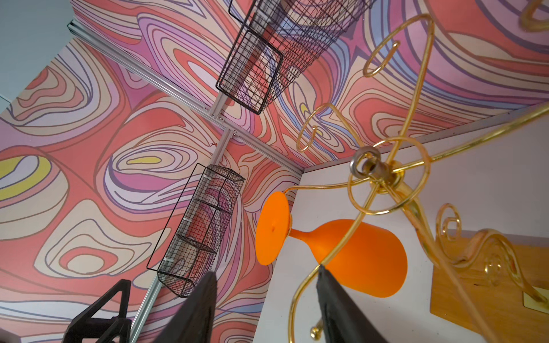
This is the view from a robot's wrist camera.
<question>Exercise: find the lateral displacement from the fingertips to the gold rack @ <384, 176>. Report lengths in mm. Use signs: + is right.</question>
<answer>83</answer>
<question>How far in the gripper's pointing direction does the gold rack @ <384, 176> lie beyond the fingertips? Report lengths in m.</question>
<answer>0.058</answer>
